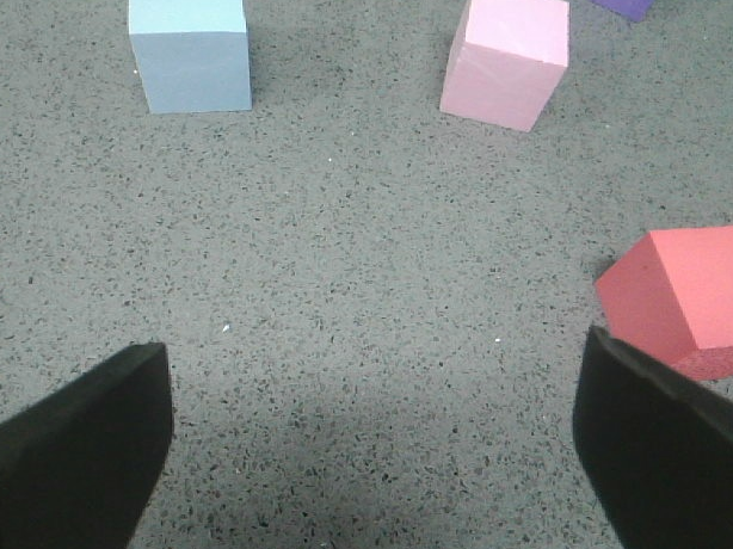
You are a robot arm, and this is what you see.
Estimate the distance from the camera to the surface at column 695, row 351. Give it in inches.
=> ~10.4 in
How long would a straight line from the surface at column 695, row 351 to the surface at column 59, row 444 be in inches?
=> ~10.5 in
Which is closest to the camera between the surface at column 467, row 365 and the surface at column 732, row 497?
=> the surface at column 732, row 497
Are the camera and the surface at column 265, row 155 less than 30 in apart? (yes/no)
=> yes
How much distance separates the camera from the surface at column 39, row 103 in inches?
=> ~13.6 in
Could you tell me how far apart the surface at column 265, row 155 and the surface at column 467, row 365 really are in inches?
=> ~6.7 in
